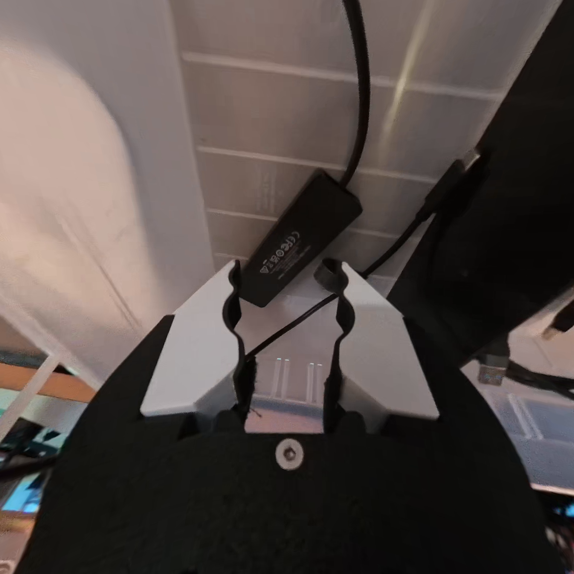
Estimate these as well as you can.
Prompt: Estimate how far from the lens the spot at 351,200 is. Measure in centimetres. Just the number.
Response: 12.6

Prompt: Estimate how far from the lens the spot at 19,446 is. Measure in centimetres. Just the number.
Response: 163.8

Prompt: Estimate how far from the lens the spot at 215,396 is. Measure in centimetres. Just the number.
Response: 6.6

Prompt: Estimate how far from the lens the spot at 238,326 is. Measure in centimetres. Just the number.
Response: 23.9

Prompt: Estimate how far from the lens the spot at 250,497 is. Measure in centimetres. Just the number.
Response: 4.4

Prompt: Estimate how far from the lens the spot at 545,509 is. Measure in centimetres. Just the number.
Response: 162.8

